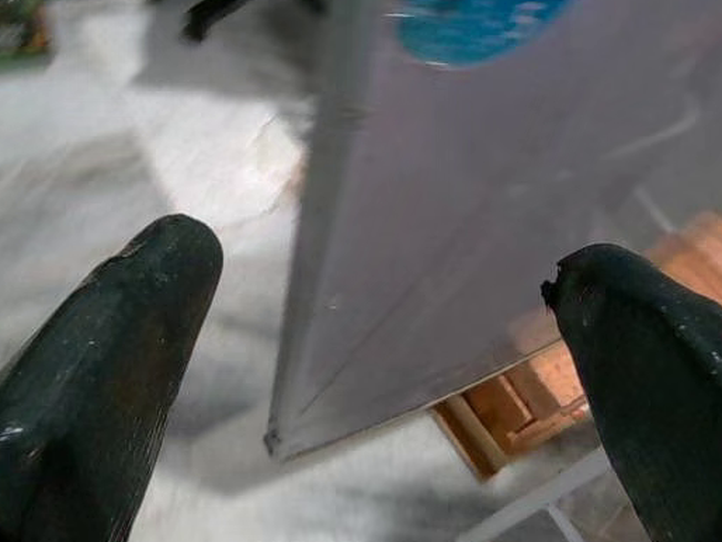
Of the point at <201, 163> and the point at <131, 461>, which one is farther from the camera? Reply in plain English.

The point at <201, 163> is more distant.

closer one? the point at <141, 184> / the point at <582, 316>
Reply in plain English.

The point at <582, 316>.

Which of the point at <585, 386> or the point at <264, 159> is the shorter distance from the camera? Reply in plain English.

The point at <585, 386> is the nearer one.

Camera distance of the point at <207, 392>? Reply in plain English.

It's about 31.9 in away.

